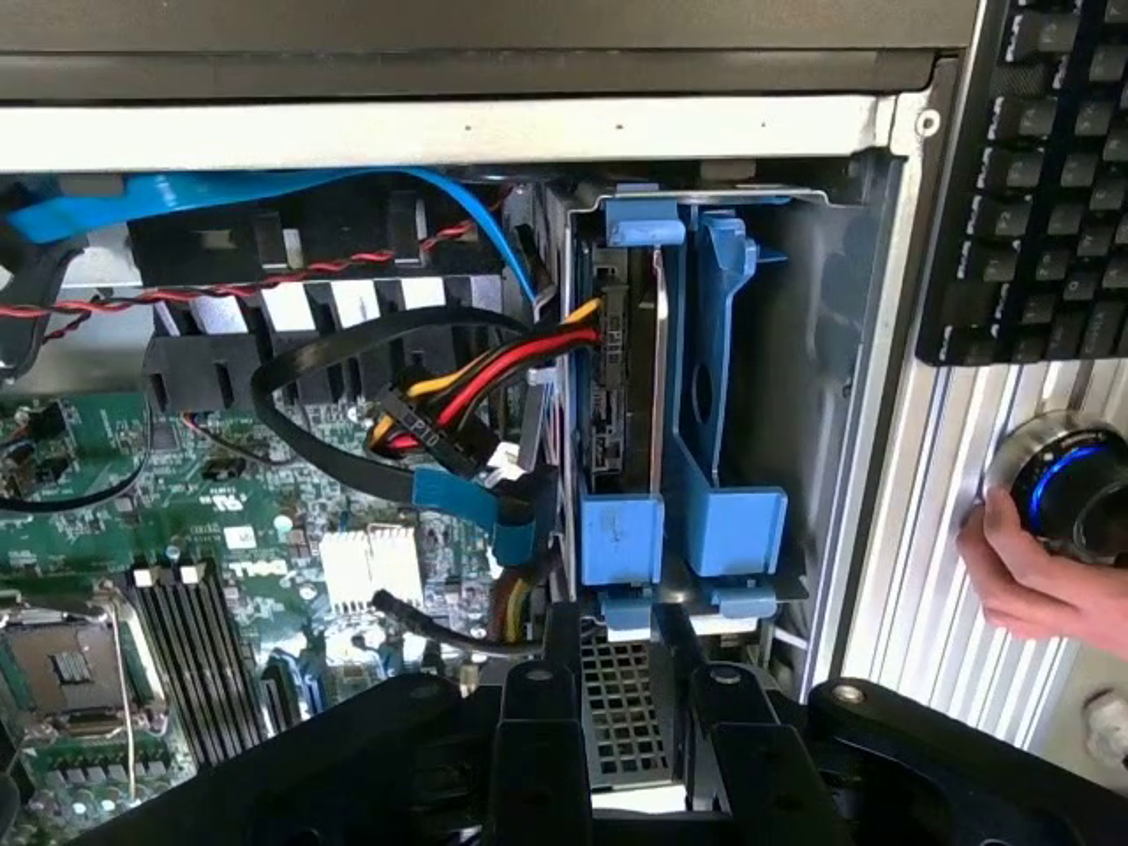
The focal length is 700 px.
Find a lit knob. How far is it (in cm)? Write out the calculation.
Location: (1081, 482)
Edge pixels: (1055, 411), (1055, 552)
Span in pixels = 552 - 411 = 141 px
True span ~ 7.5 cm
Depth = focal length * true span / span in pixels = 700 * 7.5 / 141 = 37.2 cm
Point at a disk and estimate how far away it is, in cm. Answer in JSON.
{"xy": [642, 406], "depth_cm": 17.6}
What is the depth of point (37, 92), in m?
0.119
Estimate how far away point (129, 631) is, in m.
0.343
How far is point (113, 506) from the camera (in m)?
0.317
